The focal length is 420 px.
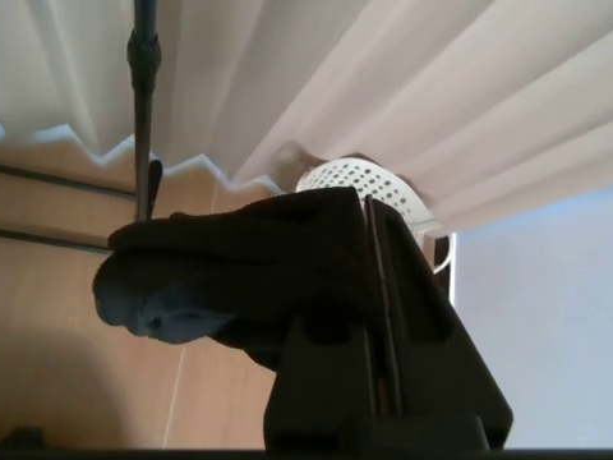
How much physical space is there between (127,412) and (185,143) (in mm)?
708

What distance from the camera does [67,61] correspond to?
2.531 feet

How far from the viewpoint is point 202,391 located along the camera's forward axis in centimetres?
115.6

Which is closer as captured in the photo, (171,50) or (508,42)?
(508,42)

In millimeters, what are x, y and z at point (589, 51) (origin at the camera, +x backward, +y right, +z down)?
(-594, 423, -266)

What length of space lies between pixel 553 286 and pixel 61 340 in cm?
125.1

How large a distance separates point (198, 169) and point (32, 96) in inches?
17.70

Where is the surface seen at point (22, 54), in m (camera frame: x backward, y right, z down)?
(-0.842, -0.554, -0.344)

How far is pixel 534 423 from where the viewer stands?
1.006 m

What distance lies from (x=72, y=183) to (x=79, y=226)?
0.124m

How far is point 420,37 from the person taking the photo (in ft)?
2.054

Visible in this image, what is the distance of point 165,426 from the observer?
110.2 cm

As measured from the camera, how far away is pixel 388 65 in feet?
2.311

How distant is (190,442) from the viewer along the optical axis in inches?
43.57

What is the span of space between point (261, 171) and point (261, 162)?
0.082m

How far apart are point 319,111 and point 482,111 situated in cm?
33.7

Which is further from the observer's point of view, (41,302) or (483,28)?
(41,302)

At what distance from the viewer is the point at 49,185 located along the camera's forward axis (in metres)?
1.154

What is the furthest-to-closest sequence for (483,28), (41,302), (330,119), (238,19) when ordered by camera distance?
(41,302), (330,119), (238,19), (483,28)

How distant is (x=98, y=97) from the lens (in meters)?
0.925

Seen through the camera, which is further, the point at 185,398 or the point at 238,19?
the point at 185,398

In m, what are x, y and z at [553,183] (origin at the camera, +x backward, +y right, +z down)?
(-1.011, 0.622, -0.118)

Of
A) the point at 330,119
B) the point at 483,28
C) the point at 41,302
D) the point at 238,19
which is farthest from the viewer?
the point at 41,302
